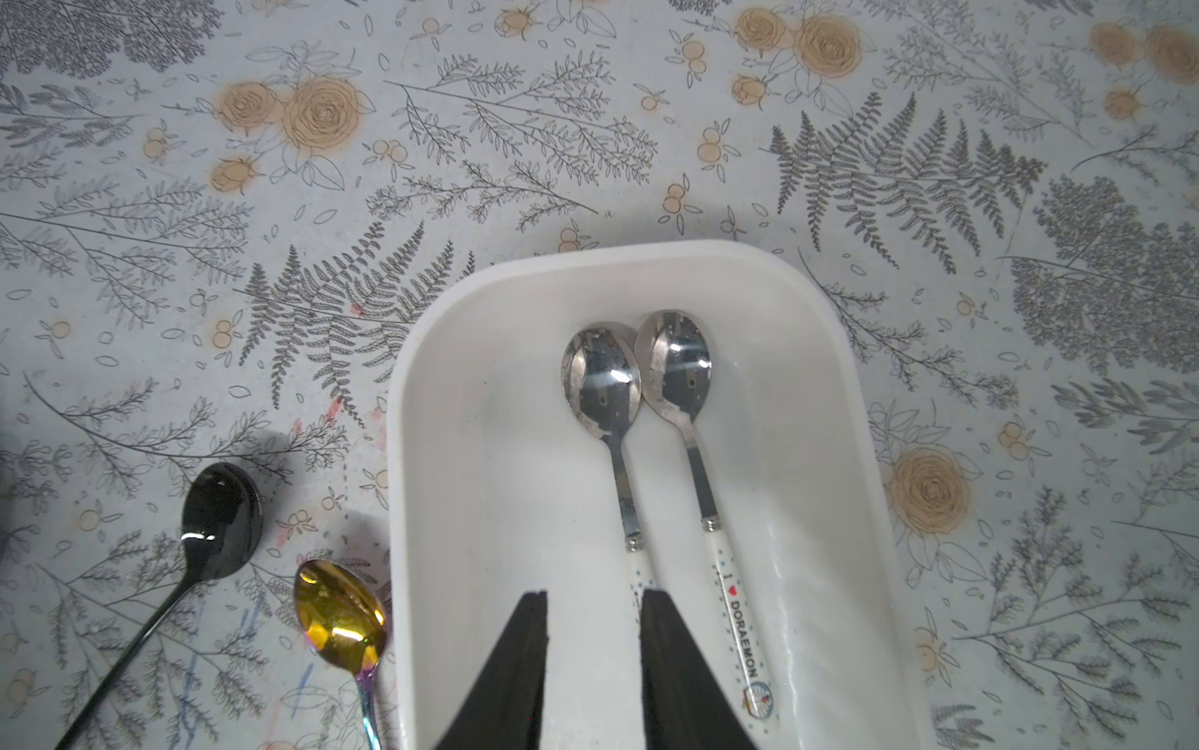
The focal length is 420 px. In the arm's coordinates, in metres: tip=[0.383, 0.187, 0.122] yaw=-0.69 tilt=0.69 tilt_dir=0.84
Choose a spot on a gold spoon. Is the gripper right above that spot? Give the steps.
Gold spoon: pixel (343, 620)
Spot straight below the gripper: (589, 545)
Error right in the picture ~ -0.102 m
Error up in the picture ~ -0.026 m
Picture right, in the arm's axes = (cos(yaw), sin(yaw)) = (cos(-0.69), sin(-0.69)) = (0.771, -0.637)
Picture up, in the arm's axes = (-sin(yaw), cos(yaw)) = (0.637, 0.771)
Move = error right * picture right + error up * picture up = -0.102 * (0.771, -0.637) + (-0.026) * (0.637, 0.771) = (-0.095, 0.045) m
Goal = tip + move = (0.383, 0.187) + (-0.095, 0.045) = (0.288, 0.232) m
Distance to move = sqrt((-0.095)**2 + 0.045**2) = 0.105 m
Lined up (within 0.02 m)? 0.105 >= 0.02, so no
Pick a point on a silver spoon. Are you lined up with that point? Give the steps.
Silver spoon: pixel (672, 347)
Spot straight below the gripper: (589, 545)
Error right in the picture ~ 0.036 m
Error up in the picture ~ 0.083 m
Picture right, in the arm's axes = (cos(yaw), sin(yaw)) = (cos(-0.69), sin(-0.69)) = (0.771, -0.637)
Picture up, in the arm's axes = (-sin(yaw), cos(yaw)) = (0.637, 0.771)
Move = error right * picture right + error up * picture up = 0.036 * (0.771, -0.637) + 0.083 * (0.637, 0.771) = (0.081, 0.041) m
Goal = tip + move = (0.383, 0.187) + (0.081, 0.041) = (0.464, 0.228) m
Distance to move = sqrt(0.081**2 + 0.041**2) = 0.091 m
Lined up (within 0.02 m)? 0.091 >= 0.02, so no
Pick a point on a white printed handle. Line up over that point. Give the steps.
White printed handle: pixel (751, 665)
Spot straight below the gripper: (589, 545)
Error right in the picture ~ 0.070 m
Error up in the picture ~ -0.044 m
Picture right, in the arm's axes = (cos(yaw), sin(yaw)) = (cos(-0.69), sin(-0.69)) = (0.771, -0.637)
Picture up, in the arm's axes = (-sin(yaw), cos(yaw)) = (0.637, 0.771)
Move = error right * picture right + error up * picture up = 0.070 * (0.771, -0.637) + (-0.044) * (0.637, 0.771) = (0.026, -0.079) m
Goal = tip + move = (0.383, 0.187) + (0.026, -0.079) = (0.409, 0.108) m
Distance to move = sqrt(0.026**2 + (-0.079)**2) = 0.083 m
Already lined up (within 0.02 m)? 0.083 >= 0.02, so no
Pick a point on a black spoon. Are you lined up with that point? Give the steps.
Black spoon: pixel (222, 509)
Spot straight below the gripper: (589, 545)
Error right in the picture ~ -0.154 m
Error up in the picture ~ 0.015 m
Picture right, in the arm's axes = (cos(yaw), sin(yaw)) = (cos(-0.69), sin(-0.69)) = (0.771, -0.637)
Picture up, in the arm's axes = (-sin(yaw), cos(yaw)) = (0.637, 0.771)
Move = error right * picture right + error up * picture up = -0.154 * (0.771, -0.637) + 0.015 * (0.637, 0.771) = (-0.109, 0.110) m
Goal = tip + move = (0.383, 0.187) + (-0.109, 0.110) = (0.274, 0.297) m
Distance to move = sqrt((-0.109)**2 + 0.110**2) = 0.155 m
Lined up (within 0.02 m)? 0.155 >= 0.02, so no
